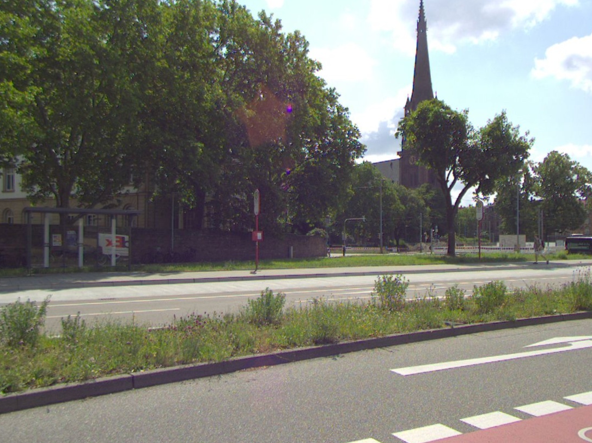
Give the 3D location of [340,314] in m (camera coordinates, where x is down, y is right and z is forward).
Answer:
(1.38, 0.67, 8.15)

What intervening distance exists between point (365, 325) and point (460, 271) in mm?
18520

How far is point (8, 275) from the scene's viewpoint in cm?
1859

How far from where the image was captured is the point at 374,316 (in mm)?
7931

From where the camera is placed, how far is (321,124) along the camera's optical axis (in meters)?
47.5

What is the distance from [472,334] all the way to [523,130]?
33.0 metres

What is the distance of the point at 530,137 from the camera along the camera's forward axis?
37.3m

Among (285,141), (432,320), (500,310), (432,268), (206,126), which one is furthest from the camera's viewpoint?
(285,141)

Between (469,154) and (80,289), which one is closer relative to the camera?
(80,289)

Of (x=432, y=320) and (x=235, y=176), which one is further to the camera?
(x=235, y=176)

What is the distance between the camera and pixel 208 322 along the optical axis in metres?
7.35

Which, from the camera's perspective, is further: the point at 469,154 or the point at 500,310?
the point at 469,154

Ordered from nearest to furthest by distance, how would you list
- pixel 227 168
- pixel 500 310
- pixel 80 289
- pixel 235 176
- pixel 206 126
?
pixel 500 310, pixel 80 289, pixel 206 126, pixel 235 176, pixel 227 168

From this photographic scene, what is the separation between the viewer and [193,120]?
33.3 m

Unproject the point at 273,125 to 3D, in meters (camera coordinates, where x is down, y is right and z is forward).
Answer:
(-6.31, -1.58, 36.87)

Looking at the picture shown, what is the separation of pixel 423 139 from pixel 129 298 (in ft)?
93.6

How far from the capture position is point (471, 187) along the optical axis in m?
38.8

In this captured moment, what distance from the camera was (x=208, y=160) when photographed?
1240 inches

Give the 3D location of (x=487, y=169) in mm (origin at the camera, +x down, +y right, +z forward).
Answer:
(-3356, 12946, 36577)

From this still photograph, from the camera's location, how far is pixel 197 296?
45.9 ft

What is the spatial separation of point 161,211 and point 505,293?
47.7 metres

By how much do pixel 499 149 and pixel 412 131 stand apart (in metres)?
6.25

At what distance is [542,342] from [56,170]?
31062 mm
